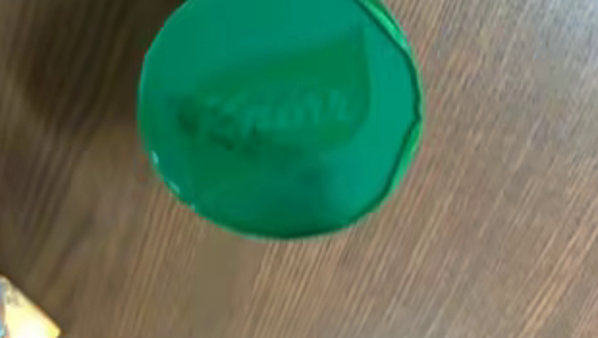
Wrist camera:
Distance of the surface at (85, 99) from the lens? (Unit: cm)
Answer: 23.0cm
does the surface at (377, 327) sit closer to the lens than the surface at (309, 186) does
(Y/N)
Answer: N
please estimate depth for the surface at (396, 226)
(Unit: cm)
Answer: 24.9cm
what depth is the surface at (340, 39) at
(Unit: cm)
Answer: 13.6cm
